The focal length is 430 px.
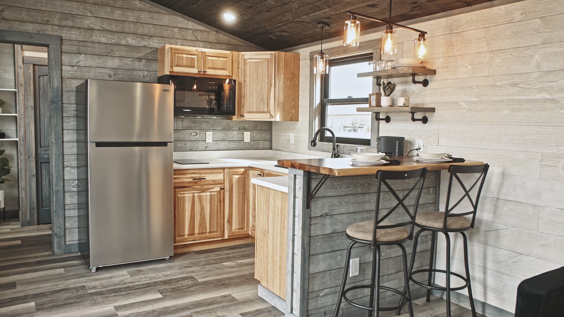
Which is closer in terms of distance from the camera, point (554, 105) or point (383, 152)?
point (554, 105)

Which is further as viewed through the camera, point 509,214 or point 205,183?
point 205,183

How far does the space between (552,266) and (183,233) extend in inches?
119

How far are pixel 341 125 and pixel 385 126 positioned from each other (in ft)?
2.44

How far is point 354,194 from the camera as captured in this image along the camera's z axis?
2.78 metres

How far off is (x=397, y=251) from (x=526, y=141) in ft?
3.64

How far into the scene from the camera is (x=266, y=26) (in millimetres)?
4301

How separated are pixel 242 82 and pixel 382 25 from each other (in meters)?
1.59

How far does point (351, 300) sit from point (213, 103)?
8.00 ft

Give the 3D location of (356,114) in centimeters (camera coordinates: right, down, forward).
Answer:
(71, -42, 412)

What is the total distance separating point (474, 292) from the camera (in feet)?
9.78

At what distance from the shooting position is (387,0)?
309 centimetres

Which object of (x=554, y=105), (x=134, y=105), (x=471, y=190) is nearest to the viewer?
(x=554, y=105)

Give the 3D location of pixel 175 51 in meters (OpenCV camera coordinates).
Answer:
(-1.03, -1.03, 4.16)

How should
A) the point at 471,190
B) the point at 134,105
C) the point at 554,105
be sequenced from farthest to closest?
the point at 134,105
the point at 471,190
the point at 554,105

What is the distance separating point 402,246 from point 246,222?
90.6 inches

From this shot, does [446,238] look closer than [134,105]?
Yes

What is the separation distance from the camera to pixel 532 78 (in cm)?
262

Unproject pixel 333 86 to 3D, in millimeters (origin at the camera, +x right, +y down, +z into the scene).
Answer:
(520, -738, 4391)

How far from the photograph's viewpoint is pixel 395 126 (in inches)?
139

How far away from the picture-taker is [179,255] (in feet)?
13.5

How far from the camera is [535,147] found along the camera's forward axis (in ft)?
8.59

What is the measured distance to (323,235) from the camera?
2.66 m
